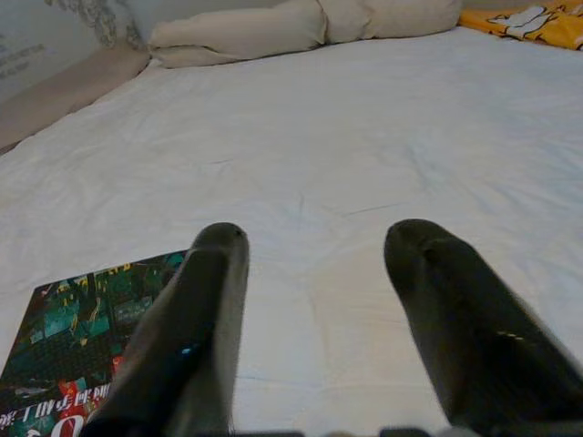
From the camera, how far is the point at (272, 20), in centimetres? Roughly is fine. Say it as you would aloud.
Ninety-seven centimetres.
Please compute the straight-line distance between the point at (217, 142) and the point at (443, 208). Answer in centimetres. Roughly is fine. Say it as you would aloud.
Thirty-five centimetres.
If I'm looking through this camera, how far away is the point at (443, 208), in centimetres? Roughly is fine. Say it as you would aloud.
Thirty-six centimetres.
